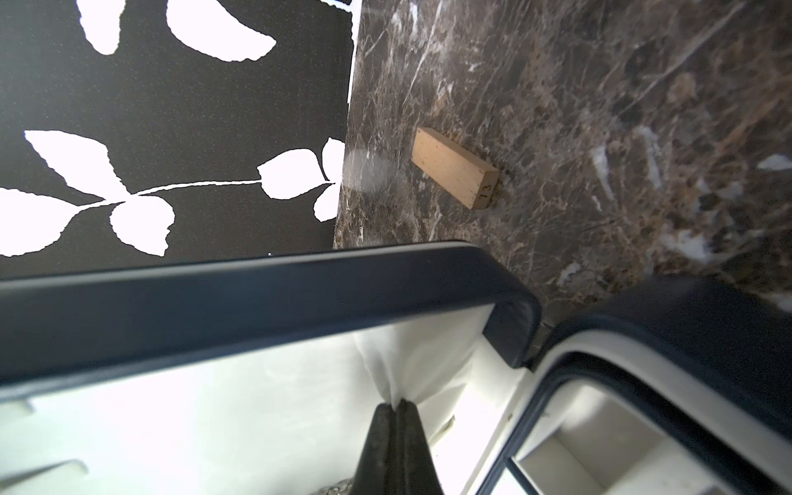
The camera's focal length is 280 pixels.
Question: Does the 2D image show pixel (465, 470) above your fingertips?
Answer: no

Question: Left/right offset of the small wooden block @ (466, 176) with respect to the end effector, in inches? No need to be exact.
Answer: right by 2 in

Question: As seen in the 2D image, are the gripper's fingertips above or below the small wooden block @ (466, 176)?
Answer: below

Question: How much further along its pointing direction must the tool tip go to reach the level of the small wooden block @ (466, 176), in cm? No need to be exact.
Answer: approximately 11 cm

